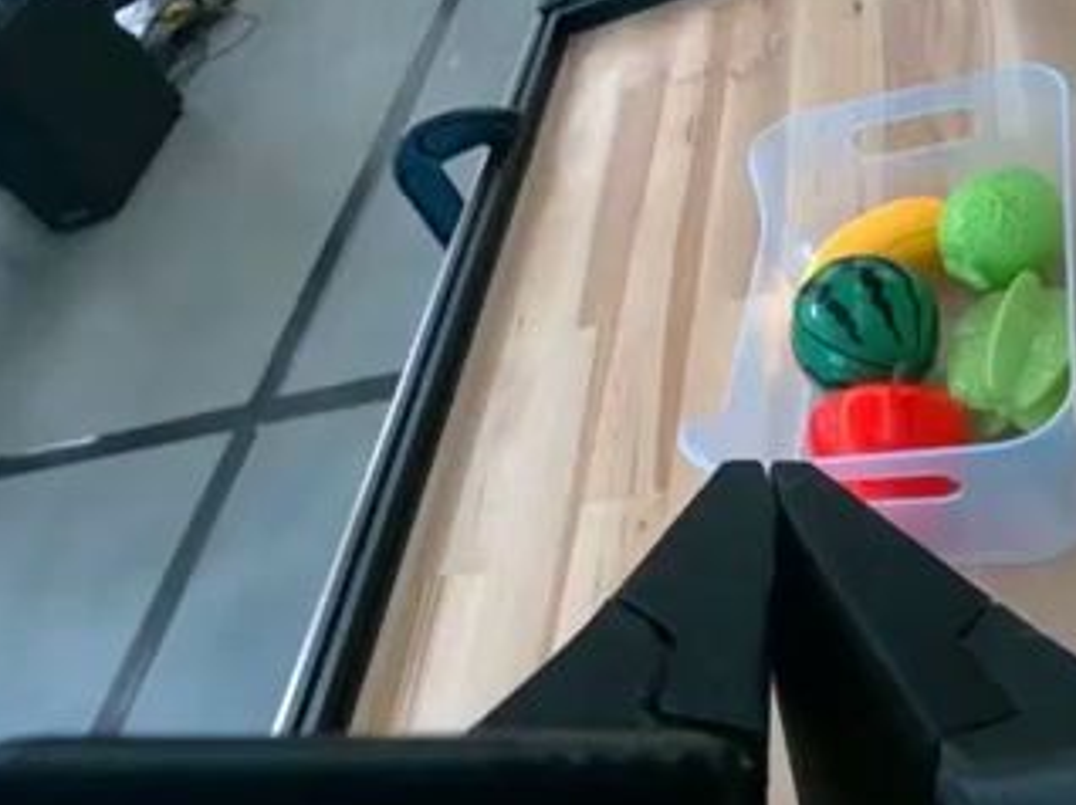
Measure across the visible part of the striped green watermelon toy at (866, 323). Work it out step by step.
Actual size: about 5.8 cm
Edges: (793, 323), (938, 323)
Size in the image = 938 - 793 = 145 px
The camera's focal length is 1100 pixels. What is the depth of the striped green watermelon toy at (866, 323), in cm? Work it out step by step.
Depth = focal length * actual size / size in the image = 1100 * 5.8 / 145 = 44.0 cm
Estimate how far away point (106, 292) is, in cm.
261.8
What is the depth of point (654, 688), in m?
0.062
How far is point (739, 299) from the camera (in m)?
0.550
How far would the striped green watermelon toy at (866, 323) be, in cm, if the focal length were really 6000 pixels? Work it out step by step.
Depth = focal length * actual size / size in the image = 6000 * 5.8 / 145 = 240.0 cm
